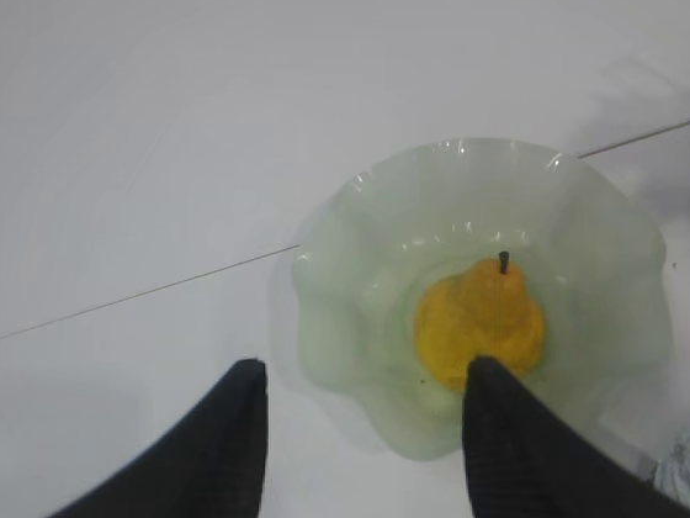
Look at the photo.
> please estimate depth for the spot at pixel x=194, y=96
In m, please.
0.602 meters
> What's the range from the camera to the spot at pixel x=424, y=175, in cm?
42.5 centimeters
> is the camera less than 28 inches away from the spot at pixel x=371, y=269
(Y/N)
Y
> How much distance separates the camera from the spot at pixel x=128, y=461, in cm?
39.8 centimeters
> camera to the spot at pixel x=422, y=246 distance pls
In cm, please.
43.6 centimeters
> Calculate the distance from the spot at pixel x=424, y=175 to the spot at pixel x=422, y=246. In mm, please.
51 millimeters
